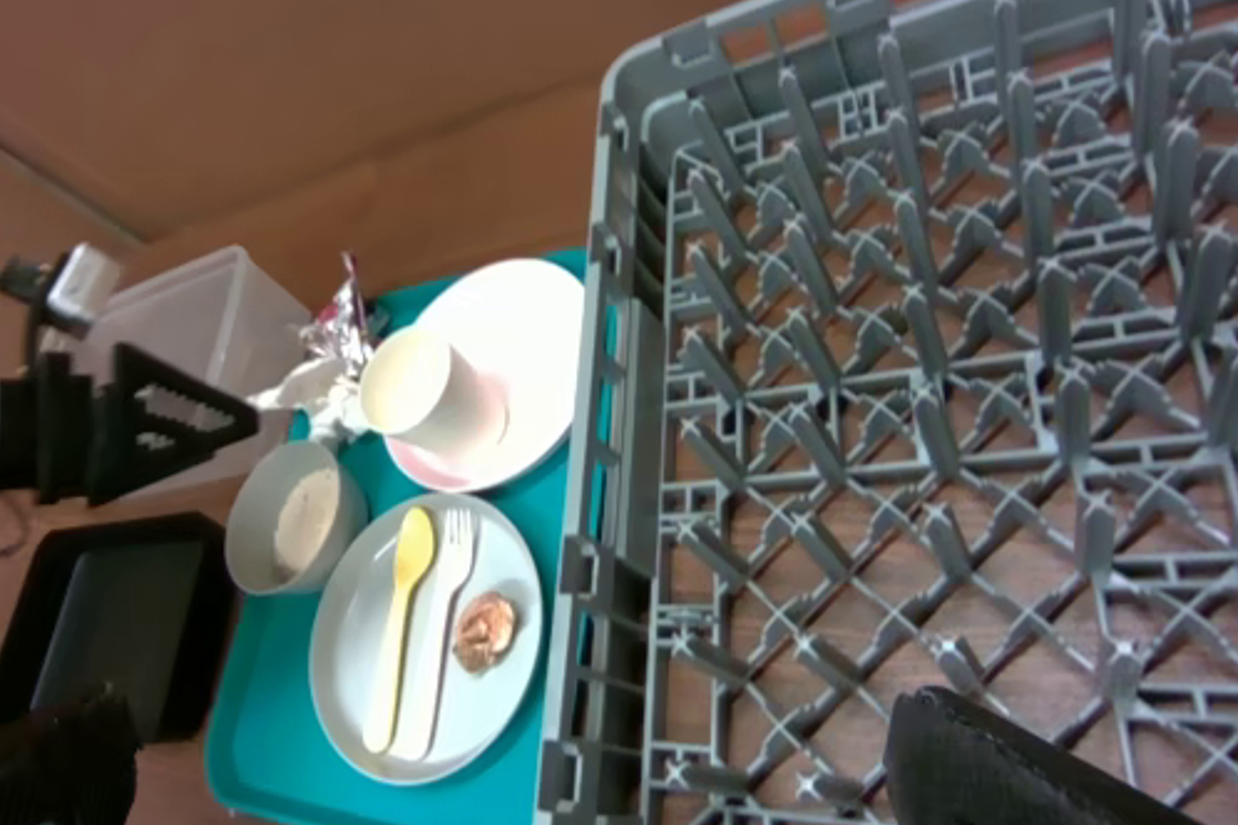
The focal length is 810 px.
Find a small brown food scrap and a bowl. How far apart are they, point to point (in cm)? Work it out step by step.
Small brown food scrap: pixel (486, 624), depth ≈ 49.6 cm
Bowl: pixel (299, 513), depth ≈ 64.3 cm
Difference in the image plane ≈ 16.2 cm
Depth difference = 64.3 - 49.6 = 14.7 cm
Total distance = √(difference in the image plane² + depth difference²) = √(16.2² + 14.7²) = 21.9 cm
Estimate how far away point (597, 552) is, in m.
0.406
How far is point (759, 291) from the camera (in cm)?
49.2
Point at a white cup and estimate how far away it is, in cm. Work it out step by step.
Location: (431, 406)
Edge pixels: (376, 351), (476, 451)
Apparent size = √((476 - 376)² + (451 - 351)²) = 141 px
Actual size ≈ 9.5 cm
Depth = focal length × actual size / apparent size = 810 × 9.5 / 141 = 54.6 cm
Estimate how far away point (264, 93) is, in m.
0.786
